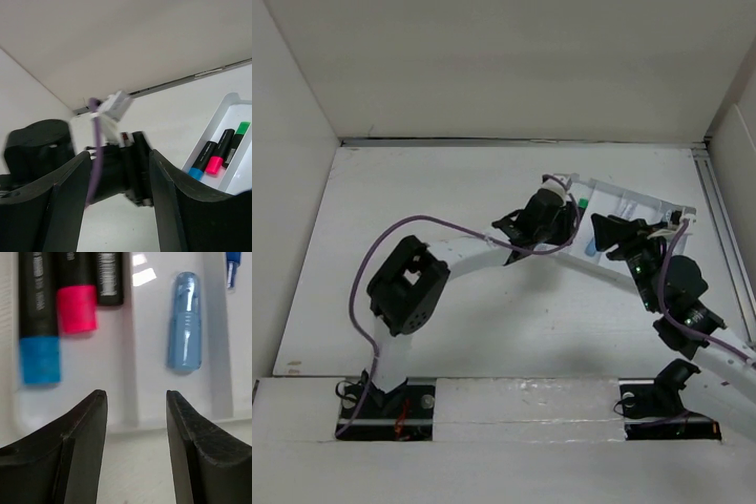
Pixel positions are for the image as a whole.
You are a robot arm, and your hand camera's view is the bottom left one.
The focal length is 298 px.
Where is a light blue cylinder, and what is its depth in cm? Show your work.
Position in the image: (186, 322)
Opposite edges: (169, 323), (201, 323)
Size in the image = 201 − 169 = 32 px
Real size ≈ 2.7 cm
Depth = focal length × real size / size in the image = 298 × 2.7 / 32 = 25.1 cm
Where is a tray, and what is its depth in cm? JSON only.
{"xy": [130, 424], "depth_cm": 23.7}
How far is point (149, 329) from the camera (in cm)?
24.8
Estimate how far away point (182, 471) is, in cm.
8.0
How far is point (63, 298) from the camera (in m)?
0.214
